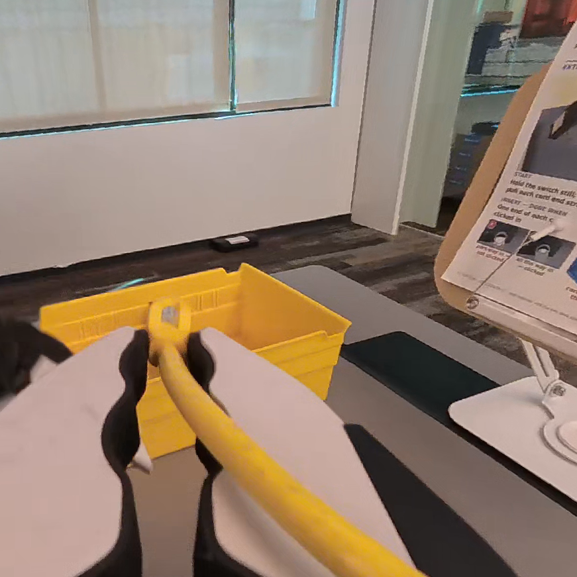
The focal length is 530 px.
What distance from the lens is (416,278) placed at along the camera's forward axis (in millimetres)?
3048

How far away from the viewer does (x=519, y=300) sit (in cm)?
52.6

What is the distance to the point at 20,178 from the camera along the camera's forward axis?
8.719ft

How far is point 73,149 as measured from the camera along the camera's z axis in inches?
109.81

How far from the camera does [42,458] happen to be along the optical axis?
3.08 inches

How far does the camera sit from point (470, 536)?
7.8cm

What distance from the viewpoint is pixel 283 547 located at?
7.0 centimetres

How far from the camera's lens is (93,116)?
112.87 inches

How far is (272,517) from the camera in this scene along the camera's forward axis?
0.072m

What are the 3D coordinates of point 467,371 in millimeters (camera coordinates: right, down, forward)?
(209, 111, 708)
